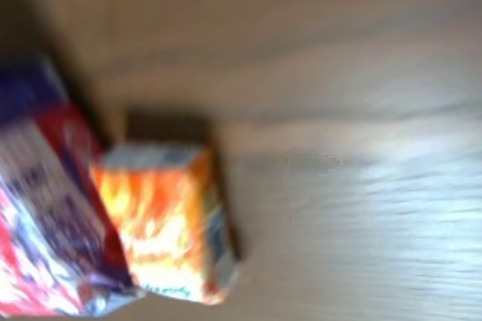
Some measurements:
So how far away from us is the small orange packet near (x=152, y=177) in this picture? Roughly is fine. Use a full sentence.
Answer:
The distance between the lens and the small orange packet near (x=152, y=177) is 7 inches.
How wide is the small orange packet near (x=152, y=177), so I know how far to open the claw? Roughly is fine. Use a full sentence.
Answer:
The real-world width of the small orange packet near (x=152, y=177) is close to 2 inches.
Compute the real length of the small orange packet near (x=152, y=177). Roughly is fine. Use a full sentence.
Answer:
The real-world length of the small orange packet near (x=152, y=177) comes to approximately 3 inches.
